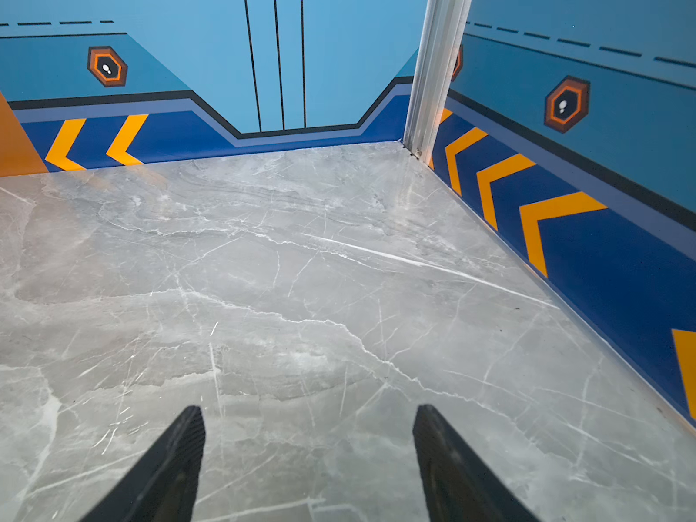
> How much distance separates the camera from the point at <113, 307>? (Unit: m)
around 0.223 metres
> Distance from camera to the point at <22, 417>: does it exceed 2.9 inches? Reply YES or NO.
YES
